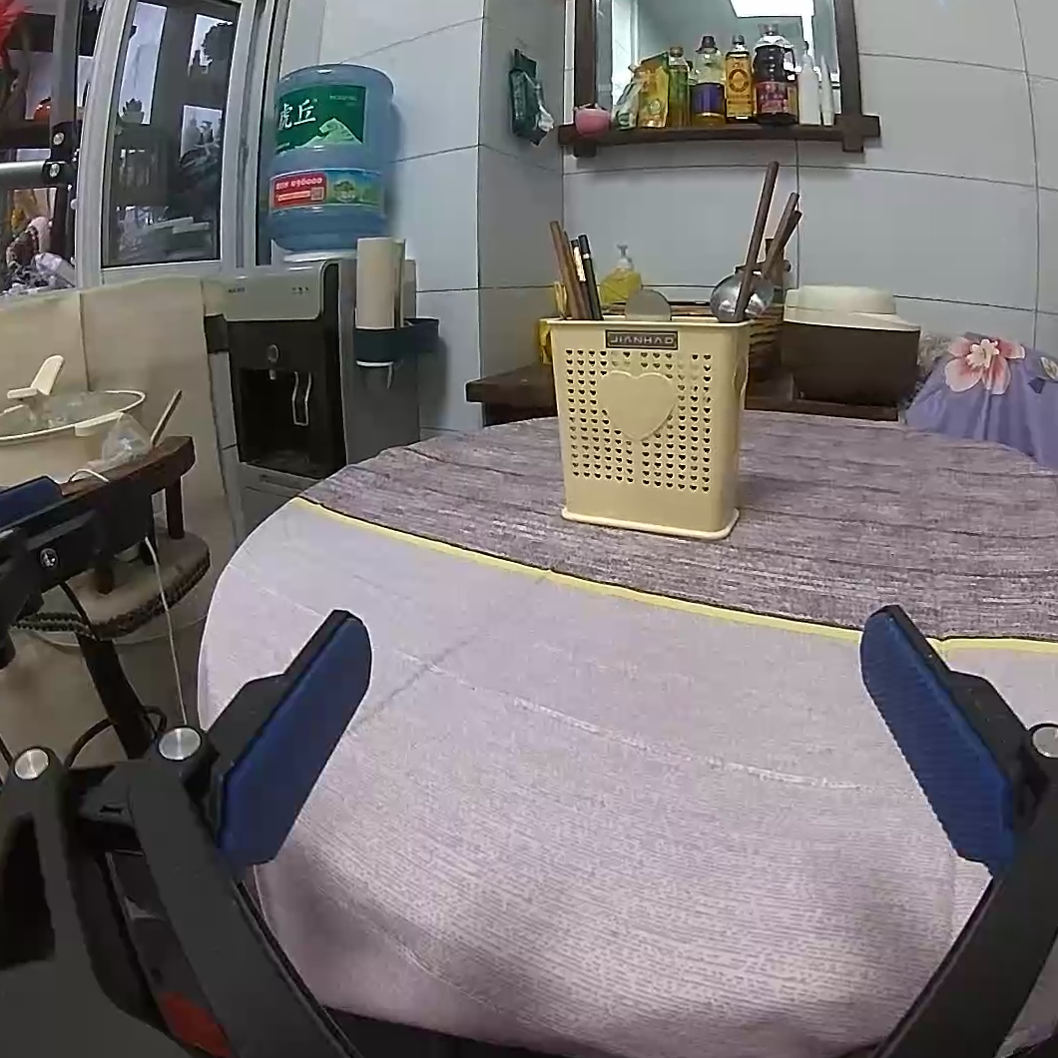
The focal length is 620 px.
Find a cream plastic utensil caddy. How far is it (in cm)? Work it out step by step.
Position in the image: (650, 395)
Endpoints: (559, 429), (739, 429)
Span in the image = 739 - 559 = 180 px
Real span: about 13.3 cm
Depth = focal length * real span / span in the image = 620 * 13.3 / 180 = 45.8 cm
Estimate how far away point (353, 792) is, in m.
0.19
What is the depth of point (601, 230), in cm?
148.5
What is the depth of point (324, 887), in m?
0.15
